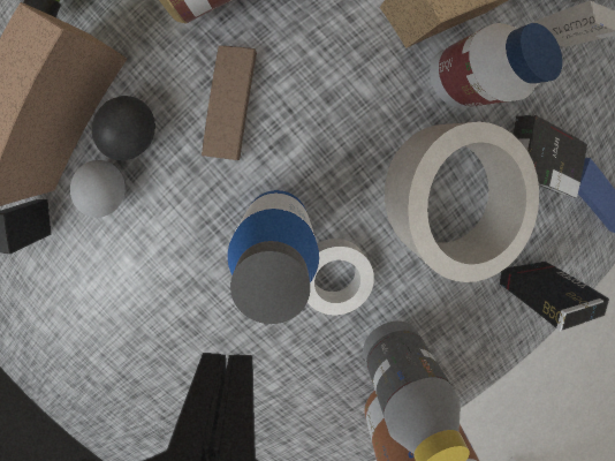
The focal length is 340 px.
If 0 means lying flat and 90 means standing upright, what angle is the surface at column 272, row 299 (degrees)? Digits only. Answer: 0
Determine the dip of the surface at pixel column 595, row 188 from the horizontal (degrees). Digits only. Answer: 0
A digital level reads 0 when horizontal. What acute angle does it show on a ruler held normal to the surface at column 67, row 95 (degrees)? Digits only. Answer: 0
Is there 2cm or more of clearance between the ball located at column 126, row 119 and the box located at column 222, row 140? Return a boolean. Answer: true
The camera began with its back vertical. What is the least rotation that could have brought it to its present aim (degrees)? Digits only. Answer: 75
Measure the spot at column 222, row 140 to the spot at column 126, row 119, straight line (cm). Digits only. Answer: 6
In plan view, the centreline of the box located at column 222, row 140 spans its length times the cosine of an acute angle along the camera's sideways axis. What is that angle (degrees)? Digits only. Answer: 80
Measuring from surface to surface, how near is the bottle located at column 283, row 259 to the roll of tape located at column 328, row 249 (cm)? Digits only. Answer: 1
